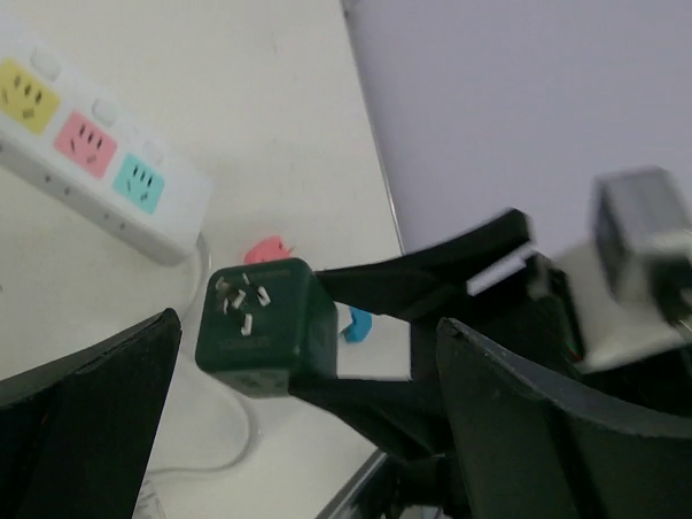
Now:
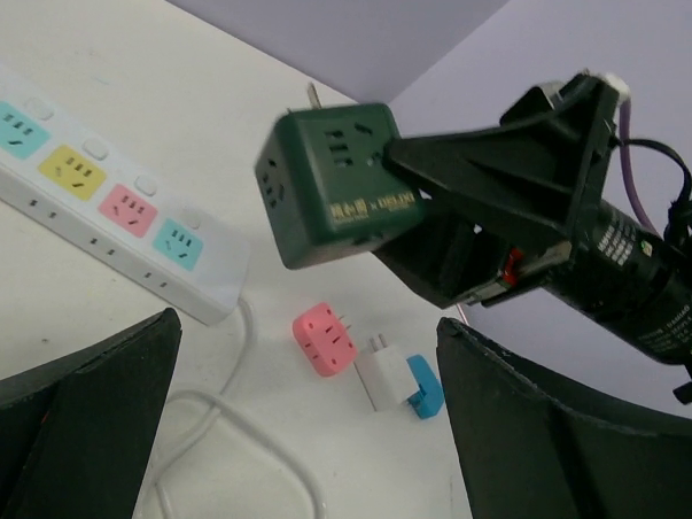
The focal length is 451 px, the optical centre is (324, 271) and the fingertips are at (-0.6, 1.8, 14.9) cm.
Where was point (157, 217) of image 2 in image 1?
[117, 152]
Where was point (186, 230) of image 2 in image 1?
[147, 166]
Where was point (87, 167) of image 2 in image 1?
[37, 88]
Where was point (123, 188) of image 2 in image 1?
[79, 117]
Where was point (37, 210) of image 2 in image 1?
out of view
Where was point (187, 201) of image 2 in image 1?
[150, 131]
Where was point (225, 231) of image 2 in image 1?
[189, 168]
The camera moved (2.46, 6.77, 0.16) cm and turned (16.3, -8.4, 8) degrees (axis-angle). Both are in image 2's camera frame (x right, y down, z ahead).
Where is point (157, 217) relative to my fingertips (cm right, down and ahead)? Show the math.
In image 1: (117, 152)
Lens distortion: small
Corrected for the turn = (117, 152) rotated by (-16.3, 8.4, -8) degrees = (192, 309)
Shift in y = 309 - 217 = 92 px
Pixels from centre = 309 - 271 = 38 px
Depth = (focal length · move down - pixels from centre · move ahead) / shift = (451 · 6.77 - 38 · 0.16) / 92 = (3053.27 - 6.08) / 92 = 3047.19 / 92 = 33.1 cm
Right of the camera = (x - centre x) · depth / focal length = (157 - 324) · 33.1 / 451 = -12.3 cm
Down from the camera = (y - centre y) · depth / focal length = (217 - 271) · 33.1 / 451 = -4.0 cm
From the fingertips = (right, down, depth) - fingertips = (-12.3, -4.0, 33.1) - (-0.6, 1.8, 14.9) = (-11.7, -5.8, 18.2) cm
Would closing now pinch that exact spot? no
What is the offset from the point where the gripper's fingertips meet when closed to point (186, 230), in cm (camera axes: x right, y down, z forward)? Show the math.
In image 1: (147, 166)
Lens distortion: small
Corrected for the turn = (147, 166) rotated by (-16.3, 8.4, -8) degrees = (219, 317)
Shift in y = 317 - 230 = 87 px
Pixels from centre = 317 - 271 = 46 px
Depth = (focal length · move down - pixels from centre · move ahead) / shift = (451 · 6.77 - 46 · 0.16) / 87 = (3053.27 - 7.36) / 87 = 3045.91 / 87 = 35.0 cm
Right of the camera = (x - centre x) · depth / focal length = (186 - 324) · 35.0 / 451 = -10.7 cm
Down from the camera = (y - centre y) · depth / focal length = (230 - 271) · 35.0 / 451 = -3.2 cm
From the fingertips = (right, down, depth) - fingertips = (-10.7, -3.2, 35.0) - (-0.6, 1.8, 14.9) = (-10.1, -5.0, 20.1) cm
Would closing now pinch that exact spot? no
